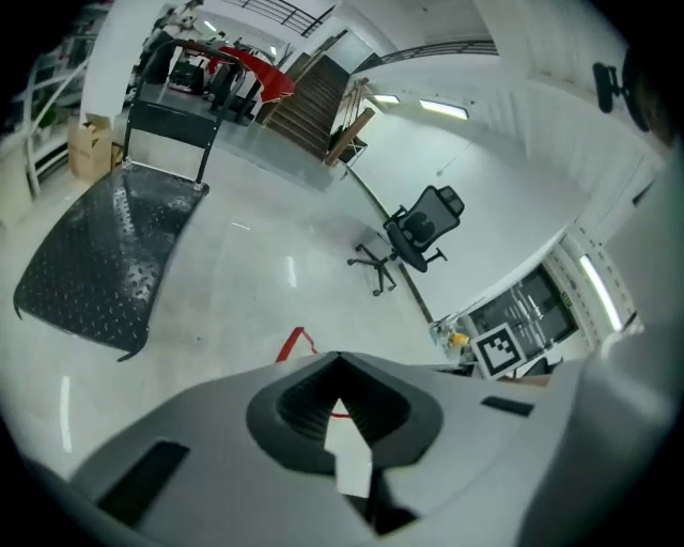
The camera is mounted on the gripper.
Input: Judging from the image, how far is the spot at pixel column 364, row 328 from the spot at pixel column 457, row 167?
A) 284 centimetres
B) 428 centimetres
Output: A) 284 centimetres
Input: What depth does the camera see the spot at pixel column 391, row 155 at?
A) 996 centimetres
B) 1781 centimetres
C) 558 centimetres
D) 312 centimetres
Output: D) 312 centimetres
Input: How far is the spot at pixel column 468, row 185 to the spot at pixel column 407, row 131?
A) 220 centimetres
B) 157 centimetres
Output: A) 220 centimetres
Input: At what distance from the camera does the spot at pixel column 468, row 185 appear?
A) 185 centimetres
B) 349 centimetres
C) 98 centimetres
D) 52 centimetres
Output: A) 185 centimetres
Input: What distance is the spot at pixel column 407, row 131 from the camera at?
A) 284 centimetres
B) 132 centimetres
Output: A) 284 centimetres
